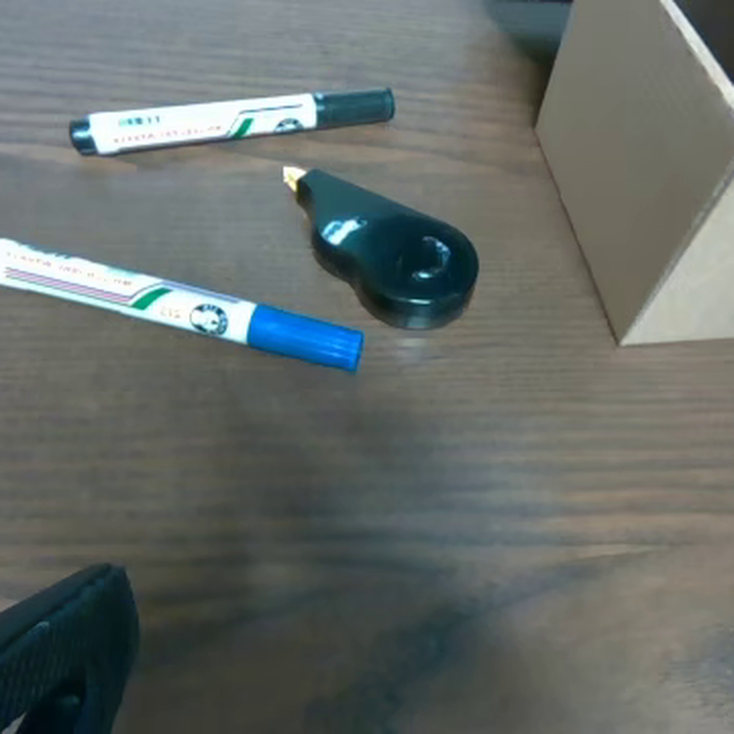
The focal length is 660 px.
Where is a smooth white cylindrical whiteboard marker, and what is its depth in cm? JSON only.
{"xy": [111, 133], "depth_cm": 26.9}
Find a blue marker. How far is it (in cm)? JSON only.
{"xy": [141, 296], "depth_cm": 22.6}
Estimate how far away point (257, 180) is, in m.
0.28
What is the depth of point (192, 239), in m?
0.26
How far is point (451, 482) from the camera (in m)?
0.22
